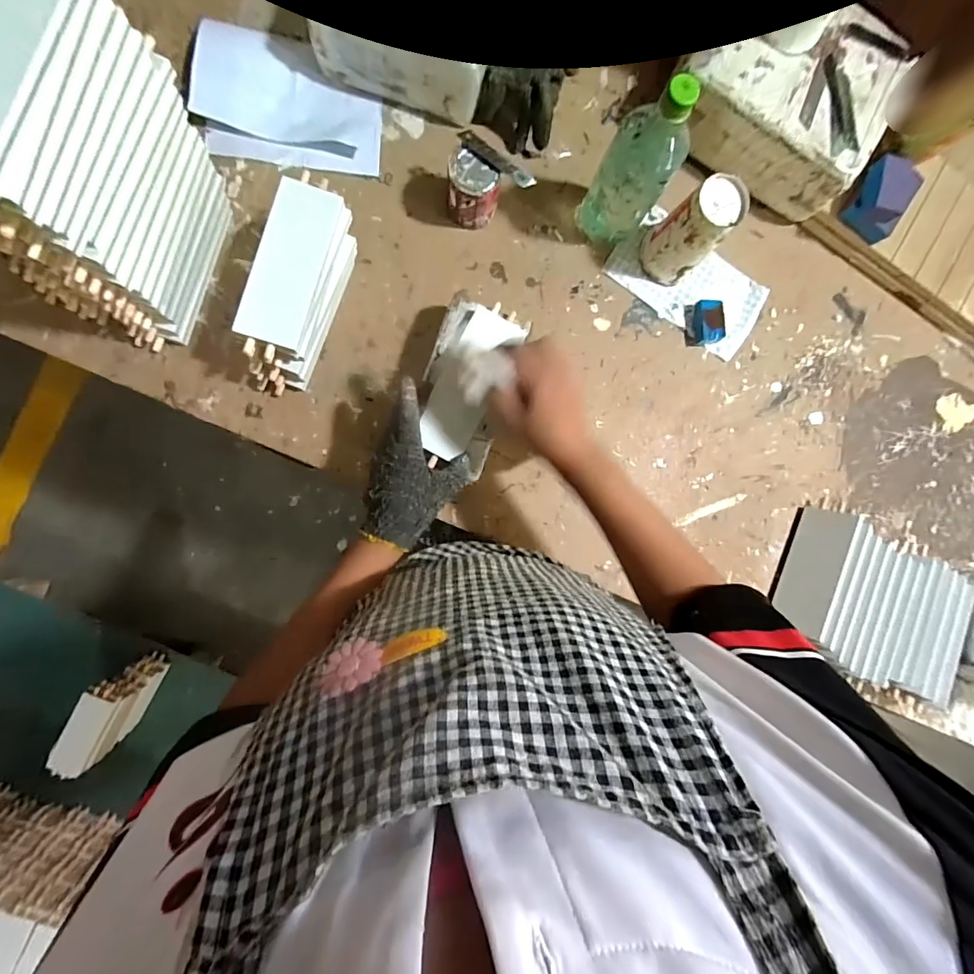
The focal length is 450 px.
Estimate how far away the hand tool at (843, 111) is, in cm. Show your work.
Opposite edges: (831, 52), (841, 153)
Physical size across the view ≈ 12.6 cm
Size in pixels = √((841 − 831)² + (153 − 52)²) = 101 px
Depth = focal length × physical size ÷ size in pixels = 450 × 12.6 ÷ 101 = 56.1 cm
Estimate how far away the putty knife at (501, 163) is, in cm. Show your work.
Opposite edges: (458, 134), (534, 185)
Physical size across the view ≈ 10.6 cm
Size in pixels = √((534 − 458)² + (185 − 134)²) = 92 px
Depth = focal length × physical size ÷ size in pixels = 450 × 10.6 ÷ 92 = 51.8 cm
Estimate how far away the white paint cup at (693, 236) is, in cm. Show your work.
Opposite edges: (644, 274), (744, 185)
Physical size across the view ≈ 16.8 cm
Size in pixels = √((744 − 644)² + (274 − 185)²) = 134 px
Depth = focal length × physical size ÷ size in pixels = 450 × 16.8 ÷ 134 = 56.4 cm
